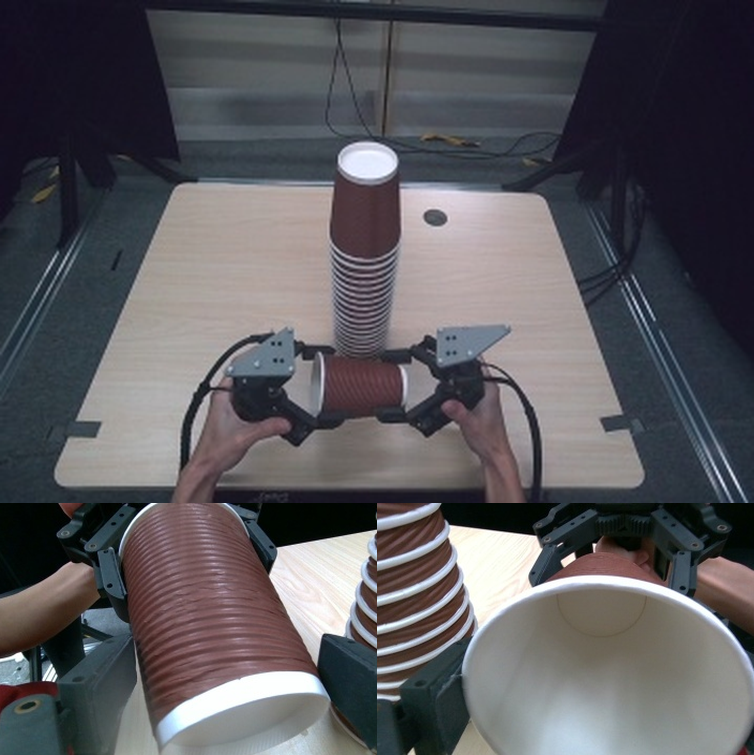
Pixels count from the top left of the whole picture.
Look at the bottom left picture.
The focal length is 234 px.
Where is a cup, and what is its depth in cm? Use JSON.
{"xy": [209, 625], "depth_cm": 8.1}
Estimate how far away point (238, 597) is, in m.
0.087
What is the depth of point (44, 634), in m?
0.314
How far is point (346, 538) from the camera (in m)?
0.488
